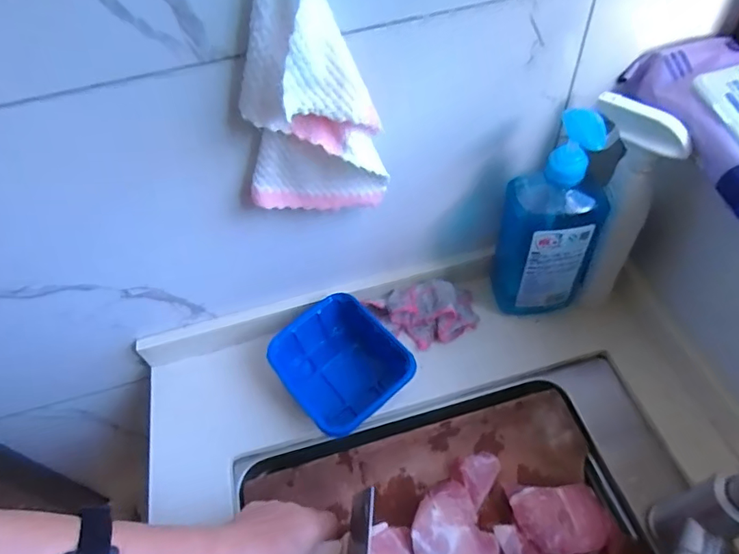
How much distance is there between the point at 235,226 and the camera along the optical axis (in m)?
0.511

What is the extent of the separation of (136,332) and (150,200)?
19.6cm

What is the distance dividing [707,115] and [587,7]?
0.139 metres

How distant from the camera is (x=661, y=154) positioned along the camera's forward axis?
1.461 ft

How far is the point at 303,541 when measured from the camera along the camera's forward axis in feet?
1.372

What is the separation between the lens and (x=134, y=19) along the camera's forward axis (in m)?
0.334

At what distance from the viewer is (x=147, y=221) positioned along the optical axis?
0.482 m

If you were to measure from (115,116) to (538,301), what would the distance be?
1.585 feet

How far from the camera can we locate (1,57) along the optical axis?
34.1 cm

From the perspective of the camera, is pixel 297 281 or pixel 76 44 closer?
pixel 76 44

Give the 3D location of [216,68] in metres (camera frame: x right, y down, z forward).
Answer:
(-0.116, -0.158, 0.373)

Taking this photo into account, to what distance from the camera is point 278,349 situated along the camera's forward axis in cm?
56.1

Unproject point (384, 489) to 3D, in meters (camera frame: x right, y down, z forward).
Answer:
(0.016, 0.224, 0.519)

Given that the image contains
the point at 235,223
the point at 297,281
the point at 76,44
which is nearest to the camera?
the point at 76,44

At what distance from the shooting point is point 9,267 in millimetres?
473

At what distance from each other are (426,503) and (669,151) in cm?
40.1

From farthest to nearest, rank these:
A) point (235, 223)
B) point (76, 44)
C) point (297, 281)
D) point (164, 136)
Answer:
1. point (297, 281)
2. point (235, 223)
3. point (164, 136)
4. point (76, 44)

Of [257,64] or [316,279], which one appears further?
[316,279]

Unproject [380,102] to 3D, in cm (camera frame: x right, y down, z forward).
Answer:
(1.0, -15.8, 44.5)

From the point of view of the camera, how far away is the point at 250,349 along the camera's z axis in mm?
627

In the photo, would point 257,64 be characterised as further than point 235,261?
No

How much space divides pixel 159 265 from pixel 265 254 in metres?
0.111

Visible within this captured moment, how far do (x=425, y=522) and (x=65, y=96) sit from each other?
0.477 m
